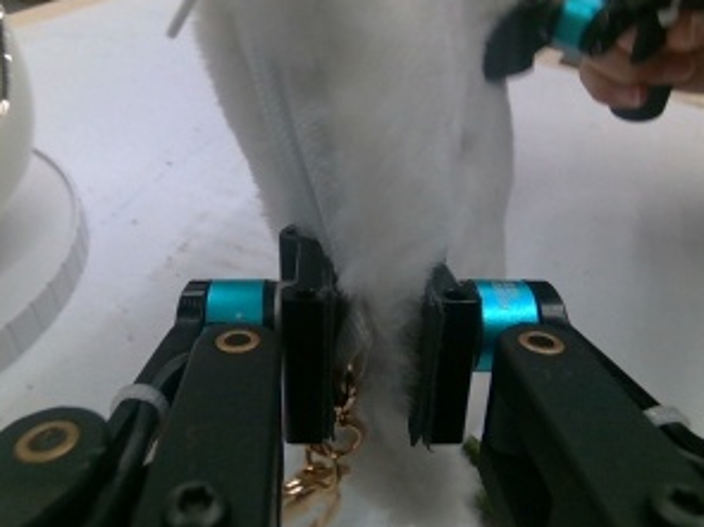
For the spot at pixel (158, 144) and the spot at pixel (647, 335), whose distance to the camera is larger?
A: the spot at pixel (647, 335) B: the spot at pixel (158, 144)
B
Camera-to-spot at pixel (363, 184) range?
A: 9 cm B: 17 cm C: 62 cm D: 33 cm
A
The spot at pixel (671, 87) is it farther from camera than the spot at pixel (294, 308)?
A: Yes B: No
A
